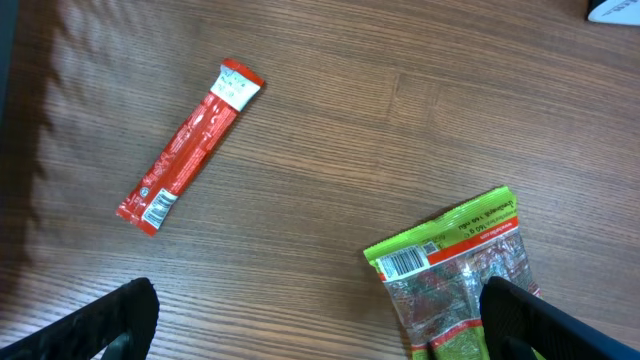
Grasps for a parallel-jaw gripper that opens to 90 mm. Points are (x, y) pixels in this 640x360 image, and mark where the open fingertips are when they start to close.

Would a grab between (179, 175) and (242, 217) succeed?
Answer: No

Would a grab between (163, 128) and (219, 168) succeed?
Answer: Yes

